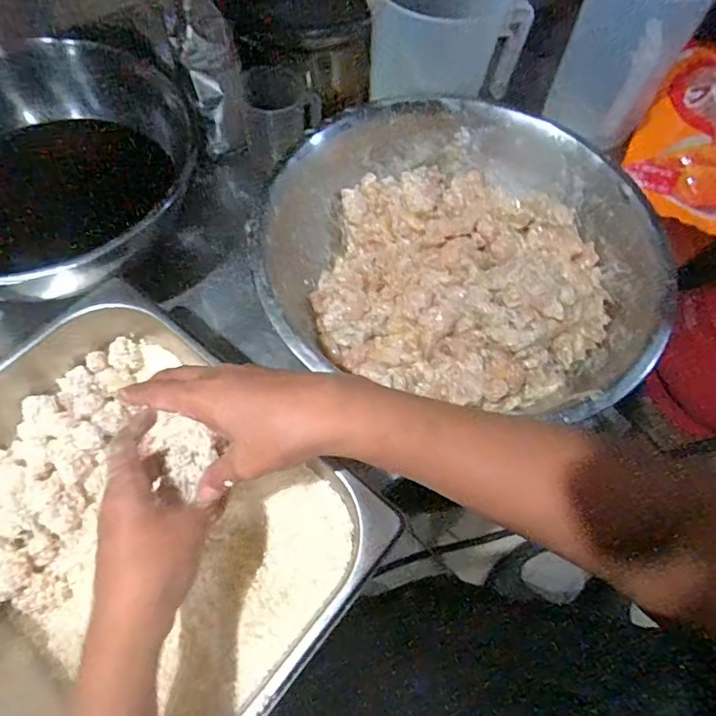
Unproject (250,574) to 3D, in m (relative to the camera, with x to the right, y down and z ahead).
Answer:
(-0.080, 0.161, 0.380)

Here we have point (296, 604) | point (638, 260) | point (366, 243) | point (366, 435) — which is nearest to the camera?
point (366, 435)

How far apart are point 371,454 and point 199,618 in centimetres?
19.6

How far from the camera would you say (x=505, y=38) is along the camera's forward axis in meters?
0.54

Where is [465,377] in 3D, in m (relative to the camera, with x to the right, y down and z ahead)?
(0.091, 0.017, 0.432)

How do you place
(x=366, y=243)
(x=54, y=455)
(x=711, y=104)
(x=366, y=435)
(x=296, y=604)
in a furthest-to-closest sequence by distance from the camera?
(x=711, y=104) → (x=366, y=243) → (x=54, y=455) → (x=296, y=604) → (x=366, y=435)

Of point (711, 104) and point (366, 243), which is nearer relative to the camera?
point (366, 243)

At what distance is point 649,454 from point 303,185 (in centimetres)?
35.9

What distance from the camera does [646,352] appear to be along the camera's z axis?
0.39 metres

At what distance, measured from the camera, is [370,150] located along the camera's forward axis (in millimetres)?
524

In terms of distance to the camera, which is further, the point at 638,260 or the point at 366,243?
the point at 366,243

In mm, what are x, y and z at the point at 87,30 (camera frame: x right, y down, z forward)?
(-266, -322, 502)

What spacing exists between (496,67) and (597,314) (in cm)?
30.9

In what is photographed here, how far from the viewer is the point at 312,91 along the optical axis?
58.4cm

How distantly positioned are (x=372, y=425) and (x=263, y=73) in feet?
1.51

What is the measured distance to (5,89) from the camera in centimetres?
50.5

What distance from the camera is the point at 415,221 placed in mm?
506

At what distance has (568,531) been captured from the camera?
284 mm

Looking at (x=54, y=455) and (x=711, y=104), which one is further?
(x=711, y=104)

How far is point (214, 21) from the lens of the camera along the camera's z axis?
20.29 inches

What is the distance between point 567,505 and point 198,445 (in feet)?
0.81

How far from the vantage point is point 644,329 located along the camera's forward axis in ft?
1.34

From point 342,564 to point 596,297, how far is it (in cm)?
32.2
